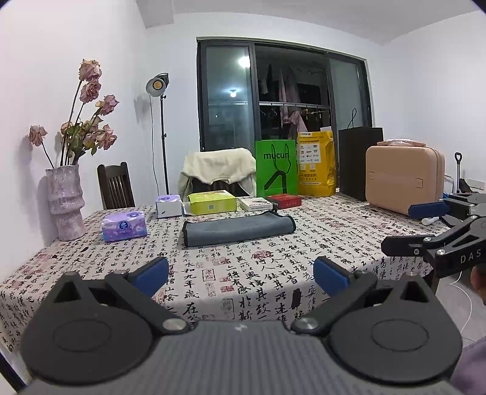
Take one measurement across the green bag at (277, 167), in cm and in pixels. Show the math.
Physical size ≈ 18.6 cm
Endpoints: (256, 168), (296, 167)
Size in the image = √((296 - 256)² + (168 - 167)²) = 40 px
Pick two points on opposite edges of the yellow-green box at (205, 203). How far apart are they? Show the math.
Physical size ≈ 17.7 cm
Endpoints: (189, 205), (236, 200)
Size in the image = √((236 - 189)² + (205 - 200)²) = 47 px
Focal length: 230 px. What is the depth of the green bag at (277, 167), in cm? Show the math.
Distance = focal length · physical size / size in the image = 230 · 18.6 / 40 = 107.0 cm
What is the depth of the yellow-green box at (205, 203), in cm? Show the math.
Distance = focal length · physical size / size in the image = 230 · 17.7 / 47 = 86.6 cm
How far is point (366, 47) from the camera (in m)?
2.455
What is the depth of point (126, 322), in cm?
5.6
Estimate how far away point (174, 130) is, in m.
2.171
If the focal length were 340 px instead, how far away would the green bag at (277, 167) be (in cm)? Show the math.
Distance = focal length · physical size / size in the image = 340 · 18.6 / 40 = 158.1 cm
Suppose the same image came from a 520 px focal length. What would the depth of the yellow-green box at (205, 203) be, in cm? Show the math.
Distance = focal length · physical size / size in the image = 520 · 17.7 / 47 = 195.8 cm
